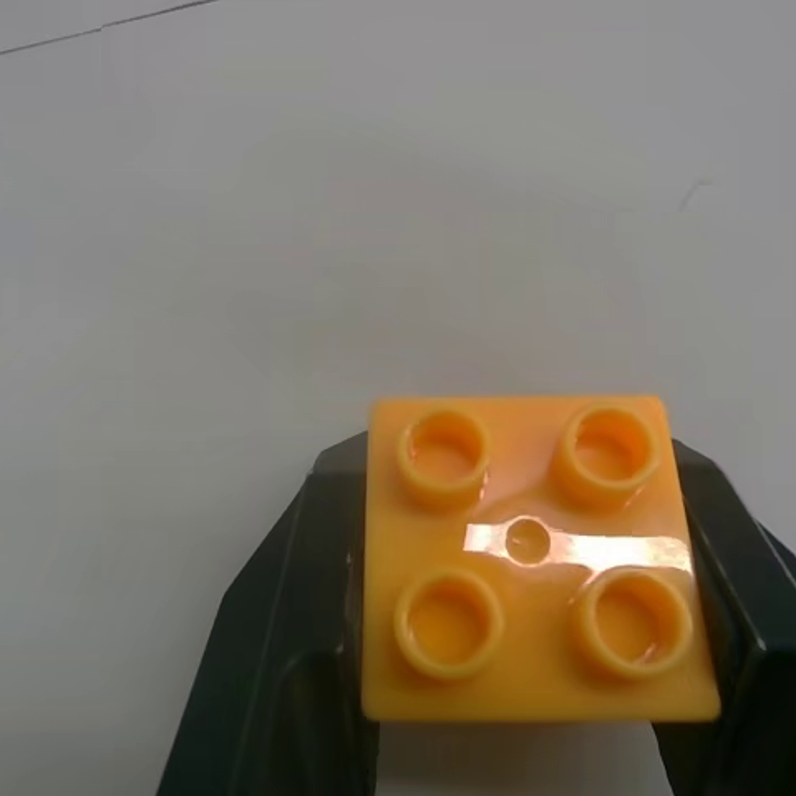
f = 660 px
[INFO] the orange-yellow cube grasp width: 0.034 metres
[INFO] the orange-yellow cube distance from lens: 0.068 metres
